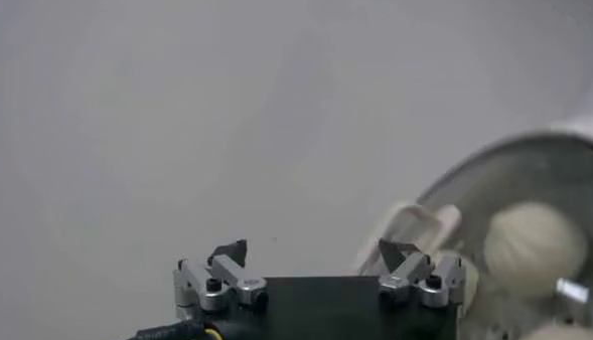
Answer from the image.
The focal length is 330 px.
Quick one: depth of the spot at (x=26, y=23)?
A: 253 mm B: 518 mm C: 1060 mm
B
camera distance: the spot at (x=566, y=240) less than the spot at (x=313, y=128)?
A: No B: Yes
B
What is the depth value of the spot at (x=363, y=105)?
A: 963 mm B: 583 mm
B
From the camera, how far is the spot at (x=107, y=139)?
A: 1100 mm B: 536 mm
B
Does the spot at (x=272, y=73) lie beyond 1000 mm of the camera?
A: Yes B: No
B
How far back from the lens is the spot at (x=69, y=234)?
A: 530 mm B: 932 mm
A
